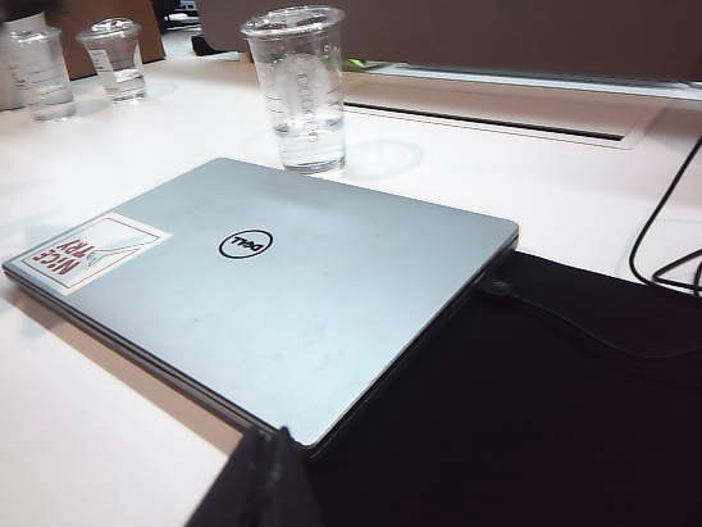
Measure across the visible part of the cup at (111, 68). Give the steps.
Real size ≈ 12.3 cm
Opposite edges: (107, 20), (114, 103)
Apparent size = sqrt((114 - 107)^2 + (103 - 20)^2) = 83 px
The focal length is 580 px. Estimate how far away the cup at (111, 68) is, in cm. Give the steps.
Distance = focal length * real size / apparent size = 580 * 12.3 / 83 = 86.0 cm
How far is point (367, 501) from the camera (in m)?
0.247
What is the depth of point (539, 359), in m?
0.309
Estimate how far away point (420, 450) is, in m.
0.267
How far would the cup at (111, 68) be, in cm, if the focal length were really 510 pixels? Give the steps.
Distance = focal length * real size / apparent size = 510 * 12.3 / 83 = 75.6 cm
